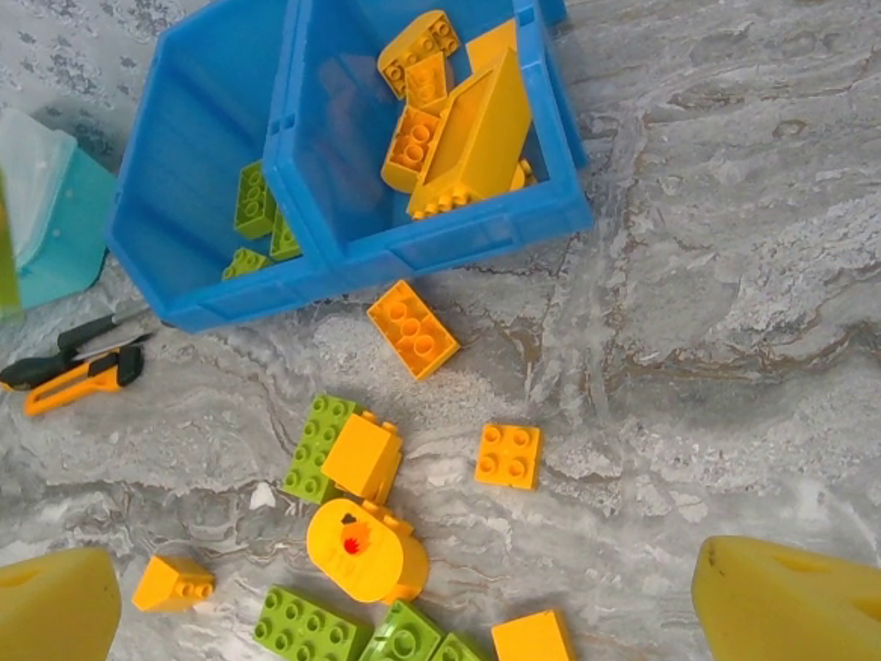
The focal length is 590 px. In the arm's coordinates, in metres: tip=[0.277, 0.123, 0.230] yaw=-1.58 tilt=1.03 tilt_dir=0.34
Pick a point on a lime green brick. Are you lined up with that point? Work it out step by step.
Lime green brick: at (309, 483)
Going straight down, the gripper lands at: (649, 626)
Offset right in the picture ≈ -0.171 m
Offset up in the picture ≈ 0.083 m
Picture right, in the arm's axes = (cos(yaw), sin(yaw)) = (cos(-1.58), sin(-1.58)) = (-0.009, -1.000)
Picture up, in the arm's axes = (-sin(yaw), cos(yaw)) = (1.000, -0.009)
Move = offset right × picture right + offset up × picture up = -0.171 × (-0.009, -1.000) + 0.083 × (1.000, -0.009) = (0.085, 0.170) m
Target = tip + move = (0.277, 0.123) + (0.085, 0.170) = (0.362, 0.293) m
Distance to move = √(0.085² + 0.170²) = 0.190 m
Lined up (within 0.02 m)? 0.190 ≥ 0.02, so no
